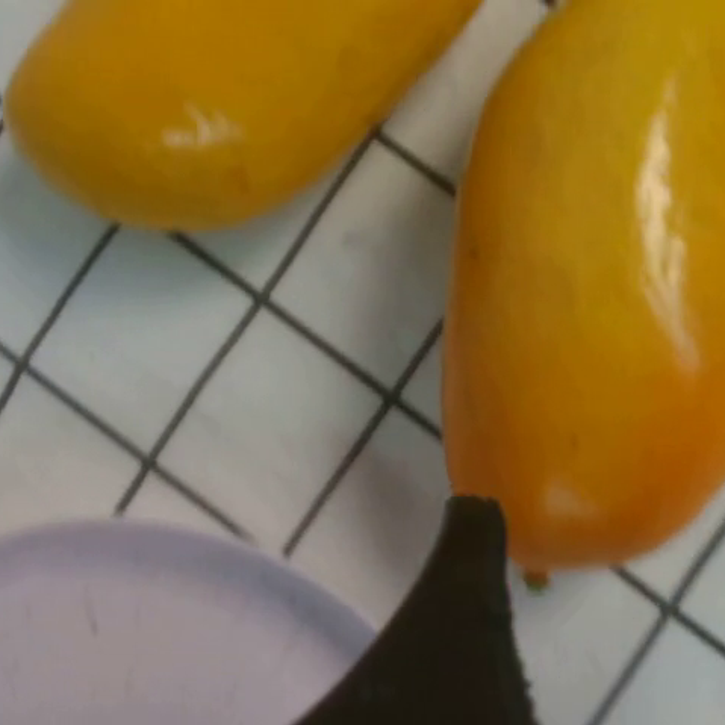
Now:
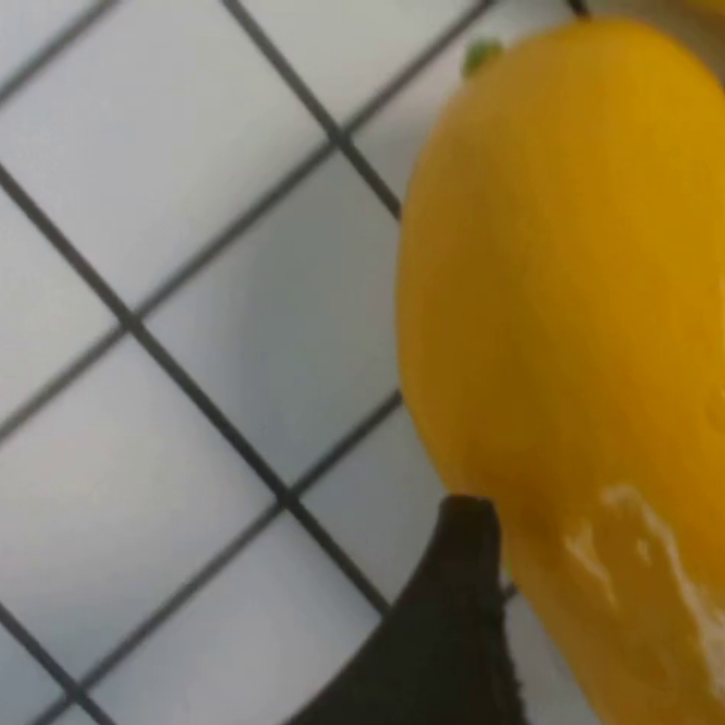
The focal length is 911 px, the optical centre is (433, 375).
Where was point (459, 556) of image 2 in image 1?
on the gripper
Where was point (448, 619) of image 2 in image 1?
on the gripper
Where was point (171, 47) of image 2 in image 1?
out of view
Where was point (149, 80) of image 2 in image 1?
out of view
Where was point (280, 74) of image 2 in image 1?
out of view
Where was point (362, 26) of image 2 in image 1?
out of view
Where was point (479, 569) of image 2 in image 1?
on the gripper
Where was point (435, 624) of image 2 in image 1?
on the gripper
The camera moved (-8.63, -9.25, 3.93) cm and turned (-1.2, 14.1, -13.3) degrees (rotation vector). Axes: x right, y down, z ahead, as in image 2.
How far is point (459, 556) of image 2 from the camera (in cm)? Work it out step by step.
In image 1: it moves with the camera, so can't triangulate
Depth ≈ 9.2 cm
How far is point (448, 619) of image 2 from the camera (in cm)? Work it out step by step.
In image 1: it moves with the camera, so can't triangulate
Depth ≈ 8.0 cm
